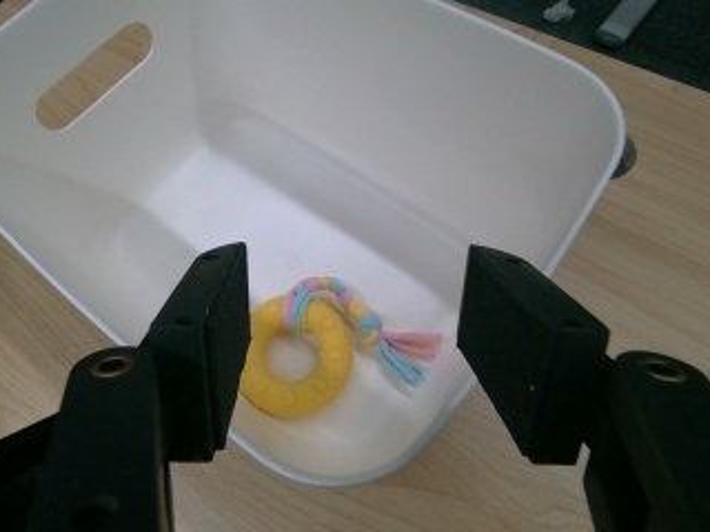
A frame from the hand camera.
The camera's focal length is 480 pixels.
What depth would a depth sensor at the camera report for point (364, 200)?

The picture puts point (364, 200) at a depth of 32.8 centimetres.

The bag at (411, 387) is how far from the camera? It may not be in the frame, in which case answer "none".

none

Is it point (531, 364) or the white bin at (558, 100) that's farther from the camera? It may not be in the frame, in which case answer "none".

Between point (531, 364) and the white bin at (558, 100), the one lying at greater depth is the white bin at (558, 100).

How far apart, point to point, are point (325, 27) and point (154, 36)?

The vector from point (325, 27) to point (154, 36) has a length of 10.6 centimetres.

